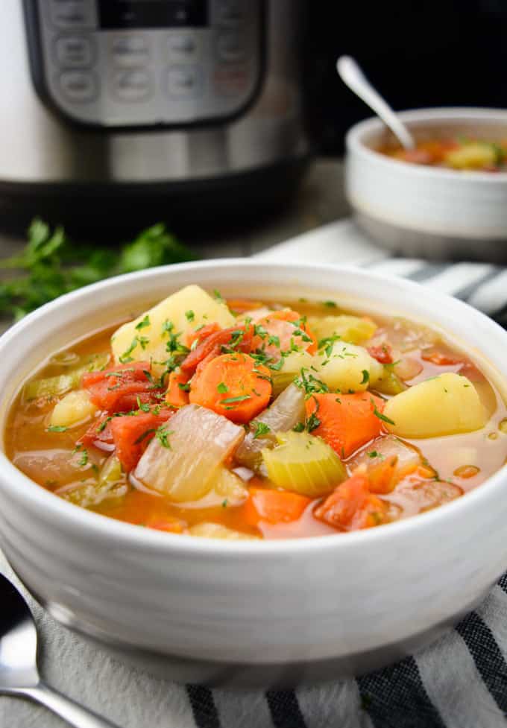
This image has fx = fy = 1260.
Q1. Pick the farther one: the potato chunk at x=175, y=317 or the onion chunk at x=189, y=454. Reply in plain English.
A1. The potato chunk is deeper.

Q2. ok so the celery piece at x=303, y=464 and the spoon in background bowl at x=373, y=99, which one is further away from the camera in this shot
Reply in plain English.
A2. It would be the spoon in background bowl.

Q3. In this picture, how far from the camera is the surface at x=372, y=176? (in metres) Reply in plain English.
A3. The camera is 0.599 m from the surface at x=372, y=176.

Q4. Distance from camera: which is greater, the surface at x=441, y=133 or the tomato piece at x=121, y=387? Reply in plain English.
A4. The surface at x=441, y=133 lies farther out.

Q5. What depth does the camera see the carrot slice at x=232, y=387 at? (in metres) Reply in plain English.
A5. The camera is 0.375 m from the carrot slice at x=232, y=387.

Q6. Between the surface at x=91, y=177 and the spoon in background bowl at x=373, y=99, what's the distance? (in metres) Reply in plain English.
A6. Close to 0.153 m.

